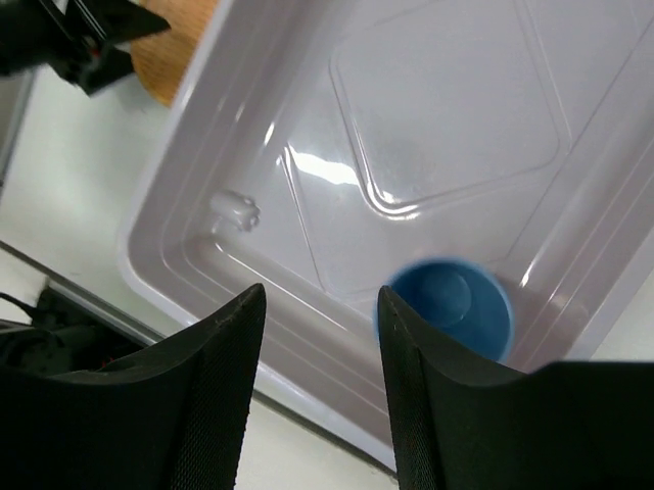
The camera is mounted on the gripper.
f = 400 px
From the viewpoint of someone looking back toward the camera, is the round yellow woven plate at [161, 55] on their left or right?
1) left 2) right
2

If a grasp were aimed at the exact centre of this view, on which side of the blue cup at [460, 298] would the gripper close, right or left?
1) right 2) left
2

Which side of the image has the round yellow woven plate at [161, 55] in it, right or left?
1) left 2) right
1

